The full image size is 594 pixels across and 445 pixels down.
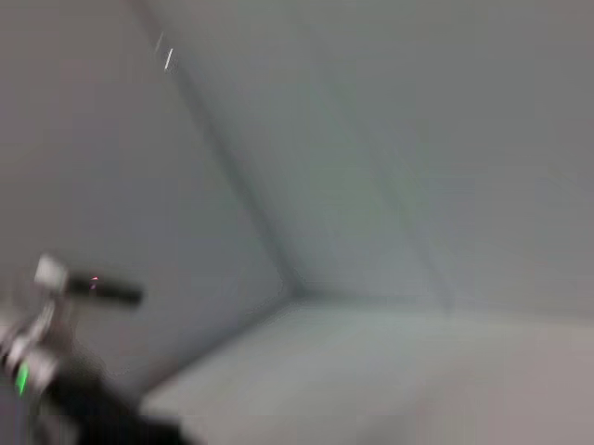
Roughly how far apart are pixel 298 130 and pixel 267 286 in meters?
0.351

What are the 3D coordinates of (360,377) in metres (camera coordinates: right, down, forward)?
(0.064, 0.173, 0.633)

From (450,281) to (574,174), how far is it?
8.97 inches

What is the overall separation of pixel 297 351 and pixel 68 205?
42.4 cm

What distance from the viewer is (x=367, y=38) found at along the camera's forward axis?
592 mm

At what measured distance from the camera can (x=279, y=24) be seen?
0.705m

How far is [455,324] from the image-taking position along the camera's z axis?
2.153 feet

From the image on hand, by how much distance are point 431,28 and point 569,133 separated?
157mm

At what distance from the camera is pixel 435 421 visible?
1.619ft

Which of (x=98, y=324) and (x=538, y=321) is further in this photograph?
(x=98, y=324)

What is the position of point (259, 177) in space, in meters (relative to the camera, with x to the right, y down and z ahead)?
(-0.074, -0.079, 0.949)

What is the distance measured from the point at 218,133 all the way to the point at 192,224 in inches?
6.64

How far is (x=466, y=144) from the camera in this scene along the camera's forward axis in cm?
55.3

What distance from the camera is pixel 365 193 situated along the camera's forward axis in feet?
2.378

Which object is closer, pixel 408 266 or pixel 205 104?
pixel 408 266

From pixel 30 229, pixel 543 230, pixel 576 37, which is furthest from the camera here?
pixel 30 229

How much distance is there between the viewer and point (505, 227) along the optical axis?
563mm

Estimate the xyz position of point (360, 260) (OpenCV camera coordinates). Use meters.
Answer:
(0.083, 0.053, 0.812)

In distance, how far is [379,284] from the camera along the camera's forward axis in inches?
31.66

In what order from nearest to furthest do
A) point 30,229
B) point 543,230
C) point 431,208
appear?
point 543,230 → point 431,208 → point 30,229

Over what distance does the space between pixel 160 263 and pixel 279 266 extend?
22.2 centimetres

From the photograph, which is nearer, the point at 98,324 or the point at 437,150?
the point at 437,150

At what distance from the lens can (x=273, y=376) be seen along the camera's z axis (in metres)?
0.747
